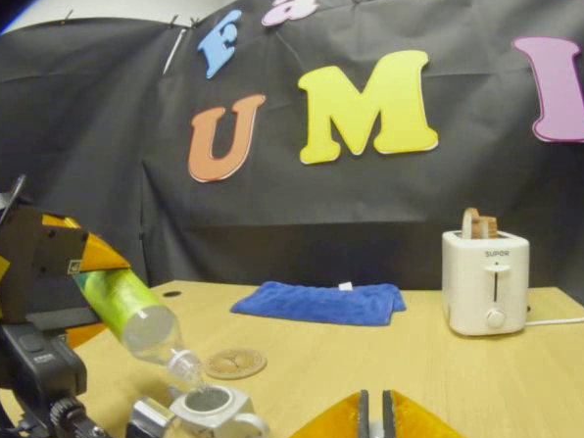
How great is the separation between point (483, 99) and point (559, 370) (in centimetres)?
60.5

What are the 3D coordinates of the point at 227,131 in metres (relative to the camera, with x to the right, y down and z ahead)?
(-0.229, -0.329, 1.006)

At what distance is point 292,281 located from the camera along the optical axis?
839 millimetres

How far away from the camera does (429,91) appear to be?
0.617 metres

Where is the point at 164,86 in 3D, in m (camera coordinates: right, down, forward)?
(-0.650, -0.706, 1.272)

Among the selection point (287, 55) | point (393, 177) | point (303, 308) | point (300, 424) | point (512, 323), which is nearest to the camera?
point (300, 424)

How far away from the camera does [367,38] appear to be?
2.395 ft

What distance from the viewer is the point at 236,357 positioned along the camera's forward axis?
0.418 meters

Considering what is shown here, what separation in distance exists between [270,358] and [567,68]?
2.702 feet

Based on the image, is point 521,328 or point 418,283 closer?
point 521,328

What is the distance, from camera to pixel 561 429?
12.9cm

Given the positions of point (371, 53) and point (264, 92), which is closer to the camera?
point (371, 53)

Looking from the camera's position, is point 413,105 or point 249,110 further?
point 249,110

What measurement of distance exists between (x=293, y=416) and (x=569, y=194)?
643 millimetres

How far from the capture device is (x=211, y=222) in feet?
3.245

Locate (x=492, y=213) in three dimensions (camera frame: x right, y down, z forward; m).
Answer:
(0.402, -0.024, 0.543)

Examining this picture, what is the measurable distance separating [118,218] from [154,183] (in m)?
0.215

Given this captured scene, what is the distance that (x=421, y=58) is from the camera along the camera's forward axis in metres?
0.630

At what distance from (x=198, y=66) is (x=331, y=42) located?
2.192 ft

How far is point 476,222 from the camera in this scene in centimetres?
45.7

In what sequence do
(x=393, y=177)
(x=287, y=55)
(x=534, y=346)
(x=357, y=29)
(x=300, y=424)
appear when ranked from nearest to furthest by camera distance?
(x=300, y=424) < (x=534, y=346) < (x=393, y=177) < (x=357, y=29) < (x=287, y=55)

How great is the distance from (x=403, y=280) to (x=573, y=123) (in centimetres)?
55.6

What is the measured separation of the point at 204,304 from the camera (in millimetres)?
734
